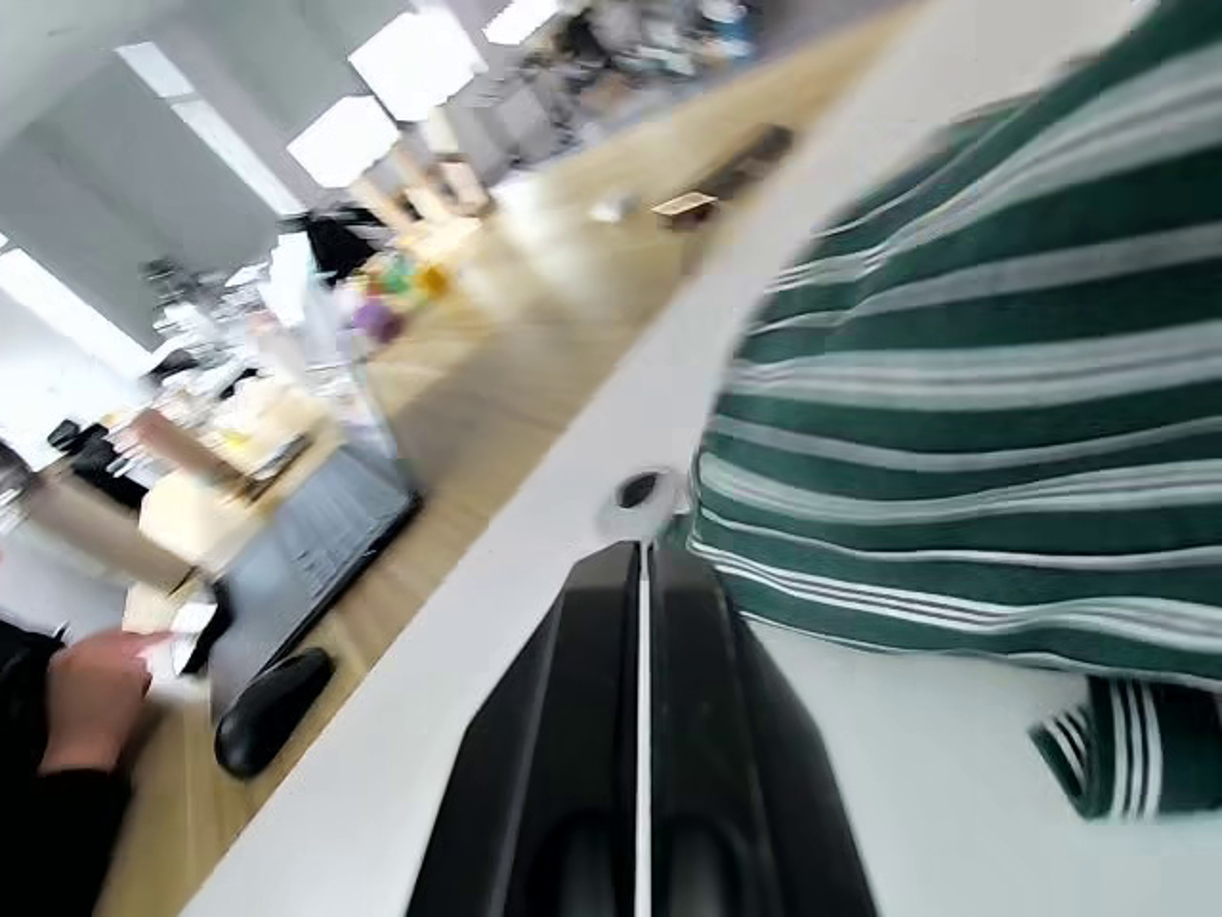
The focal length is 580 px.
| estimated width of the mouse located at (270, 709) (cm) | 5 |
